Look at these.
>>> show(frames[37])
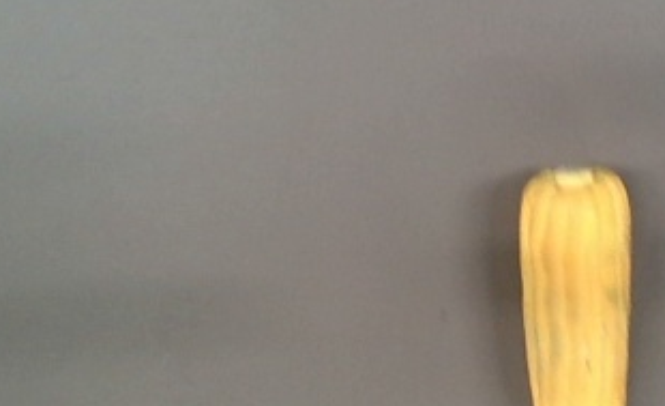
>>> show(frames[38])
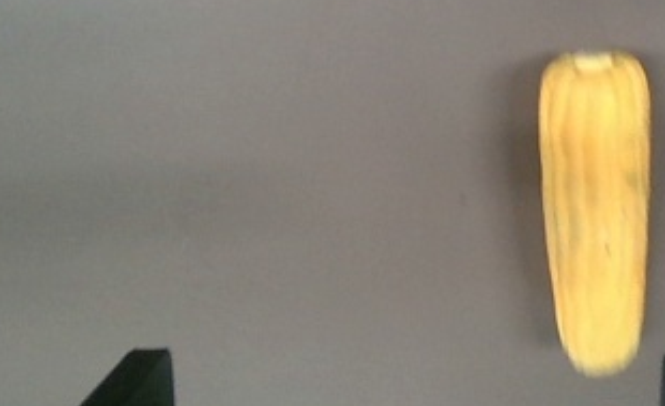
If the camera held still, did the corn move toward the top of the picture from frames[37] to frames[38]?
yes
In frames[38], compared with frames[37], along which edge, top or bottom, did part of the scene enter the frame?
bottom
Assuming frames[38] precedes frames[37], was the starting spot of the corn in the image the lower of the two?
no
